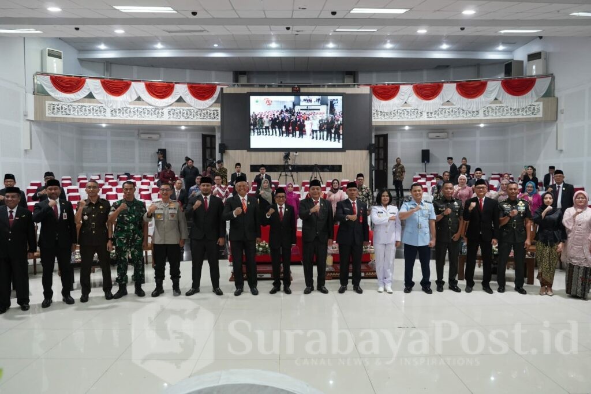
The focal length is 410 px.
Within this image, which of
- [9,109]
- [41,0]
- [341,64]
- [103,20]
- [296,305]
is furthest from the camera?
[341,64]

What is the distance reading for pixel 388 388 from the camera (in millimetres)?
3021

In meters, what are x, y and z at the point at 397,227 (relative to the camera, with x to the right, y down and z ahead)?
(1.43, 0.43, 5.81)

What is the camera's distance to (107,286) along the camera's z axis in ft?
17.6

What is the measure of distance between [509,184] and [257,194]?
3.56 metres

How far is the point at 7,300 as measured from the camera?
4.87 metres

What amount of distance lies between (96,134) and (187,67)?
4.74 meters

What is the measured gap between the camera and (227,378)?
1.51 m

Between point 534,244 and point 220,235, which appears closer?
point 220,235

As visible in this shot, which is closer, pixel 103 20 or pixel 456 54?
pixel 103 20

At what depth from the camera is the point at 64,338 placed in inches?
158

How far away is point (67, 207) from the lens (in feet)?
17.1

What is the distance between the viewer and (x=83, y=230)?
17.3ft

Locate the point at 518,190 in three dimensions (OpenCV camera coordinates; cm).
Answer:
(307, -10, 570)

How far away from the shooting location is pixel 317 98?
14094 mm

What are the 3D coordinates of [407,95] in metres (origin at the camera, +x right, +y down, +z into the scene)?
(3.74, -3.40, 13.90)

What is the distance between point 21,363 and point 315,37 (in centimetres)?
1309

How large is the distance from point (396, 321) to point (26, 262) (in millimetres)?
4367

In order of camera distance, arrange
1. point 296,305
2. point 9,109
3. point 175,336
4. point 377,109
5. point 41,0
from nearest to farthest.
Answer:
1. point 175,336
2. point 296,305
3. point 41,0
4. point 9,109
5. point 377,109

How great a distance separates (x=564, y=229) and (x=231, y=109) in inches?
426

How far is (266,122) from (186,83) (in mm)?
2920

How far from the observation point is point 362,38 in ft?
47.2
